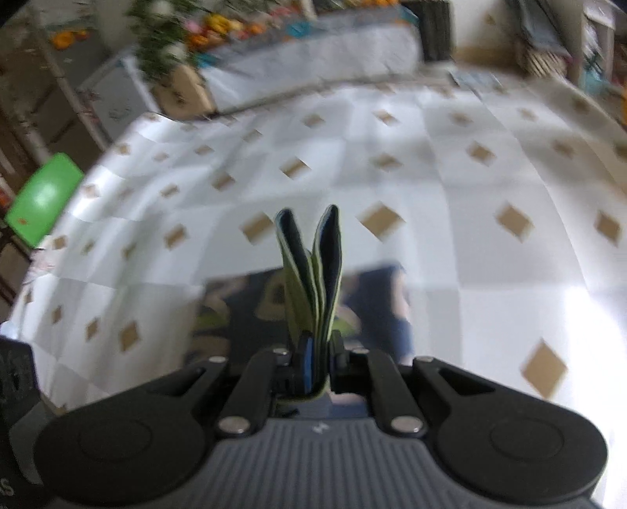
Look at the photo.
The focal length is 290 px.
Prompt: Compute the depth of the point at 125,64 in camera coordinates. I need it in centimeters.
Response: Roughly 111.0 cm.

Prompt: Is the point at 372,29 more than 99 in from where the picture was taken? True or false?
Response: False.

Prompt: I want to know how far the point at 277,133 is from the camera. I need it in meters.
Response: Roughly 0.644 m.

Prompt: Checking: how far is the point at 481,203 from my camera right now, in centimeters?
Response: Roughly 33.2 cm.

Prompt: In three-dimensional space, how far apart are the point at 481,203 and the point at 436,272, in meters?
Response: Roughly 0.130 m.

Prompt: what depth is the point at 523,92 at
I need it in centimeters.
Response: Roughly 54.1 cm.

